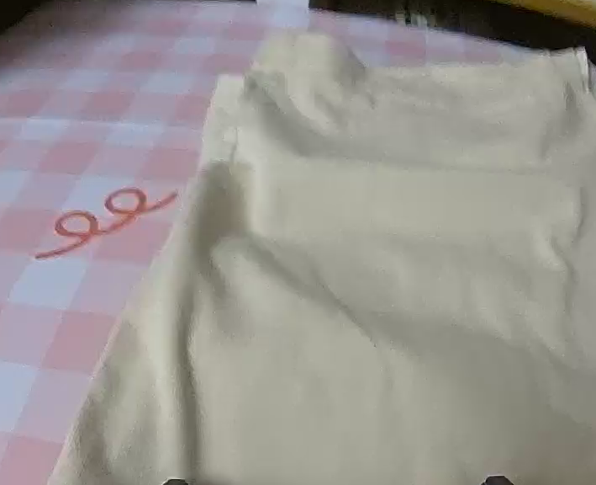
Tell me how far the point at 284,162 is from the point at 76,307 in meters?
0.097

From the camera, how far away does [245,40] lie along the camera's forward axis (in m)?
0.382

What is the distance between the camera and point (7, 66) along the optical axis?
0.360 m

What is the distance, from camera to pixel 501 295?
0.729 ft

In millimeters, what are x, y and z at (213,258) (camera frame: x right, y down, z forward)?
(-27, 5, 203)

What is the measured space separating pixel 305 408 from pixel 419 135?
0.160 metres

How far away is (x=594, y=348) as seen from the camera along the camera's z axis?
21.0cm

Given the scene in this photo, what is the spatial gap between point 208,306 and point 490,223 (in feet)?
0.392

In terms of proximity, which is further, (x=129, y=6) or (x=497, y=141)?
(x=129, y=6)

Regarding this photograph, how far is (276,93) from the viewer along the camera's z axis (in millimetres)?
300

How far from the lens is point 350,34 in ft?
1.307

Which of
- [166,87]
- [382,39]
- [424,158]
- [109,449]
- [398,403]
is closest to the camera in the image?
[109,449]

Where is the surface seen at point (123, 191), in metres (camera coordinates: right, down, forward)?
(-0.075, -0.023, 0.264)

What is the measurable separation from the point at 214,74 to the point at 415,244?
0.175 m

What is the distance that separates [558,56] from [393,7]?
0.192m

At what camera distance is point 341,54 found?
0.313 meters

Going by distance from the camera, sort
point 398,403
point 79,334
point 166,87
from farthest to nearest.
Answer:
1. point 166,87
2. point 79,334
3. point 398,403

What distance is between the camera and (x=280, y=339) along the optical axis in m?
0.184

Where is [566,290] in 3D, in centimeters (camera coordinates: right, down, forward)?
(10.4, 1.7, 22.9)

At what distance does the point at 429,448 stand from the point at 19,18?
41.5 cm

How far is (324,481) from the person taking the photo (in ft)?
0.545

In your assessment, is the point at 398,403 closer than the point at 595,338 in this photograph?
Yes

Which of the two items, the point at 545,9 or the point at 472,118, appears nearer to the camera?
the point at 472,118
